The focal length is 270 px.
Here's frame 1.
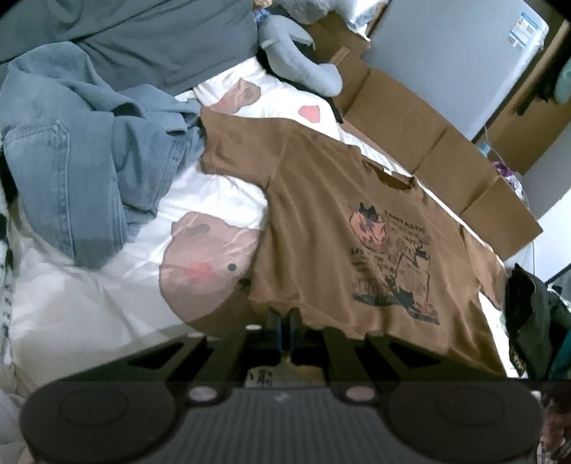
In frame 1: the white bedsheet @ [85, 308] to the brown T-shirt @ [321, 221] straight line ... 367 mm
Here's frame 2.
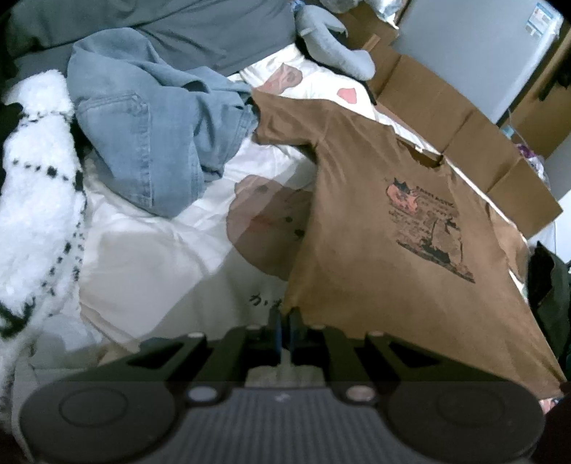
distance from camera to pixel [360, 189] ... 480 mm
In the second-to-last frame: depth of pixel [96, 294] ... 241 mm
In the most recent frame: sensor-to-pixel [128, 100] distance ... 269 mm
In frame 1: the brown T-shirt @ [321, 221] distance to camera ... 441 mm
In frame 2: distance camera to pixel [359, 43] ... 703 mm
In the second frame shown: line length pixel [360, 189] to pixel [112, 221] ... 414 mm
